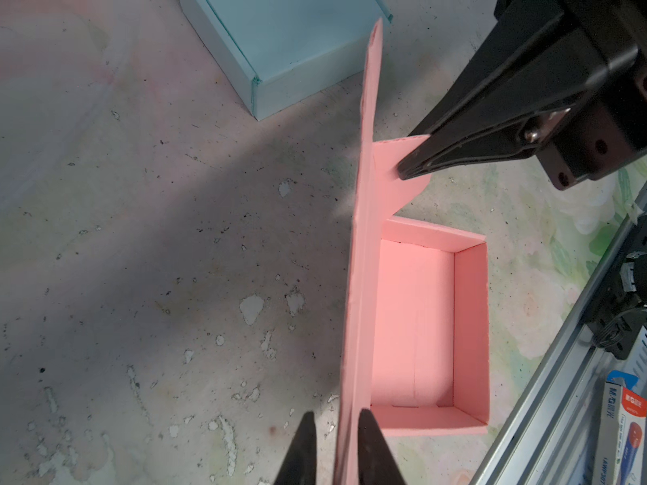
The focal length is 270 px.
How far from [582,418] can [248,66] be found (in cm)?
46.5

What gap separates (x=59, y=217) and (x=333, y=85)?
0.250m

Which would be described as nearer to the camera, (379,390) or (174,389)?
(174,389)

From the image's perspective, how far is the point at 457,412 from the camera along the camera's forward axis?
229mm

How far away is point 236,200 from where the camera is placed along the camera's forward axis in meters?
0.237

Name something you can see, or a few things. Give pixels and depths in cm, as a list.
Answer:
- tray [416, 319]: 25.0 cm
- light blue box [294, 50]: 23.2 cm

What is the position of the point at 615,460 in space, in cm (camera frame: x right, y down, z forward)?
(30.2, 20.8, 25.0)

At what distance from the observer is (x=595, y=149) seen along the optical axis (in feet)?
0.428

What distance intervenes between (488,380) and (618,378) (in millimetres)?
209

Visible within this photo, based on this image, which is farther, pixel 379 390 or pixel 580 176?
pixel 379 390

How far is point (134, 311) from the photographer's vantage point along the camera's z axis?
0.203m

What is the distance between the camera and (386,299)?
248 mm

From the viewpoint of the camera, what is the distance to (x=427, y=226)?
241 millimetres

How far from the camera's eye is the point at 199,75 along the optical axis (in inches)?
9.97

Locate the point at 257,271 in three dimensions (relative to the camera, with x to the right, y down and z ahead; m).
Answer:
(-0.055, 0.024, 0.229)

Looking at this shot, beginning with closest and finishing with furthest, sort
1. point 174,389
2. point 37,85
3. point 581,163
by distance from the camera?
1. point 581,163
2. point 174,389
3. point 37,85

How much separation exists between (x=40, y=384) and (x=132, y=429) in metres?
0.063

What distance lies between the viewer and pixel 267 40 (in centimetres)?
22.8
